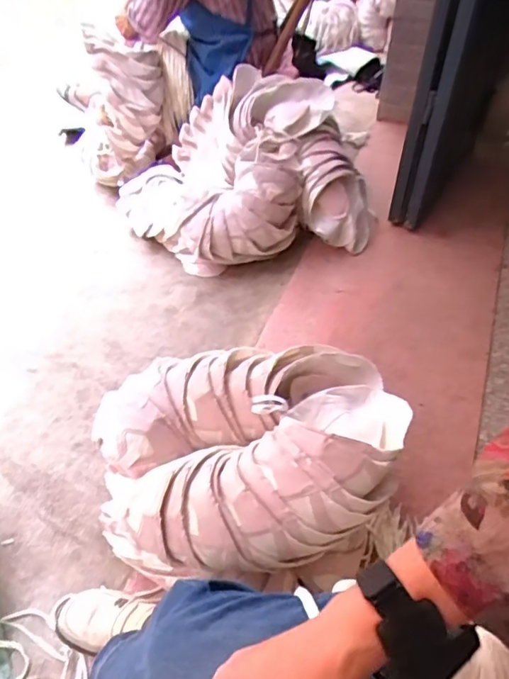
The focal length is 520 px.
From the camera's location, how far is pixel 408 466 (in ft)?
3.286

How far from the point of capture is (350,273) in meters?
1.417

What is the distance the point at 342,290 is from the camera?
1.354 m

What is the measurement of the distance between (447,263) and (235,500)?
101.1 centimetres

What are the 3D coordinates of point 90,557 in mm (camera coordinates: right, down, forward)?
(-285, 379, 905)

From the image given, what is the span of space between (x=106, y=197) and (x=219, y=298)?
0.660m

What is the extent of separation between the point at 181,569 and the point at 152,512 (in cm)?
10.8

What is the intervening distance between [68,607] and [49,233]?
1.310m

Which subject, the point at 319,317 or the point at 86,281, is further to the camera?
the point at 86,281

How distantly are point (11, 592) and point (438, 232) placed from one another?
1.343 meters

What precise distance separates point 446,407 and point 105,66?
4.259ft

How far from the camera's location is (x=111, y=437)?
746 millimetres

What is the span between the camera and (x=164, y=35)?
161.3cm

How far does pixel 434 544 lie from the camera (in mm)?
298

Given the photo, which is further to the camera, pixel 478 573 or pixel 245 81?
pixel 245 81

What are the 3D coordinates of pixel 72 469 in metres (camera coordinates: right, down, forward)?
(-0.362, 0.259, 1.036)

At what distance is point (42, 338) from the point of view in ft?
4.528

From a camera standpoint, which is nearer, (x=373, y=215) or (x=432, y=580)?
(x=432, y=580)

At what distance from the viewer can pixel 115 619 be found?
2.443 ft

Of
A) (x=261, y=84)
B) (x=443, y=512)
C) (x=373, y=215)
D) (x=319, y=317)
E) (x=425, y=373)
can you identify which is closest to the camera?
(x=443, y=512)

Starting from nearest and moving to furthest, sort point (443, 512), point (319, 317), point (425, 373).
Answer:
1. point (443, 512)
2. point (425, 373)
3. point (319, 317)

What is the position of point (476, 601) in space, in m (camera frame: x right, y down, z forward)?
(0.120, 0.142, 0.282)

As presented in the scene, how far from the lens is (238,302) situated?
1377 millimetres
